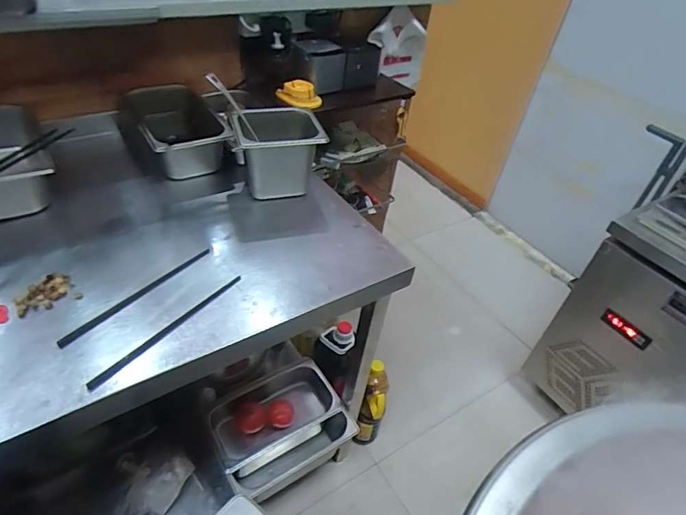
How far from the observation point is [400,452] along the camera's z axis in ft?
4.593

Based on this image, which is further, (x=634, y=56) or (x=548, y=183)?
(x=548, y=183)

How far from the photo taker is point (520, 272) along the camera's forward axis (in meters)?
2.114

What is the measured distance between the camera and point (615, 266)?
115.7 cm

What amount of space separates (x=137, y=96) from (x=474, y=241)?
1687mm

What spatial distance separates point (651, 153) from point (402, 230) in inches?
40.60

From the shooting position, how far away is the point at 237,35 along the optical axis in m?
1.053

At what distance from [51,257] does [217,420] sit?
582 millimetres

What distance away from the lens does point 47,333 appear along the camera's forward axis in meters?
0.634

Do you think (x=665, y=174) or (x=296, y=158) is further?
(x=665, y=174)

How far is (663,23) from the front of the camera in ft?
4.959

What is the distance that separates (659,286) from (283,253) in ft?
2.938

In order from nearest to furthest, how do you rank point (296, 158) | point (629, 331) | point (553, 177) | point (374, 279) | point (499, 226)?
point (374, 279)
point (296, 158)
point (629, 331)
point (553, 177)
point (499, 226)

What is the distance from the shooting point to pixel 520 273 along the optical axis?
6.936ft

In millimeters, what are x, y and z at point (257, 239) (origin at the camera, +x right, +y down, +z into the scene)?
(-164, -34, 860)

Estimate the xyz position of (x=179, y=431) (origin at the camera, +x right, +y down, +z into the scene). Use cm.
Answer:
(-39.5, 42.2, 107.9)

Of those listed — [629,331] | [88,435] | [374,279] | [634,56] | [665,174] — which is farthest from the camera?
[634,56]

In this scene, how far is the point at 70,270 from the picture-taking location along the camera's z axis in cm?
71.5

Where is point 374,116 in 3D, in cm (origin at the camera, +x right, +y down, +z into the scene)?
(10.6, -47.9, 153.0)

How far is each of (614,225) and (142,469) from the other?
50.56 inches

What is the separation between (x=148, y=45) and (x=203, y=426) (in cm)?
86.2

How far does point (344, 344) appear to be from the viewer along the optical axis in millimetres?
1295

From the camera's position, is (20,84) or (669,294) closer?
(20,84)
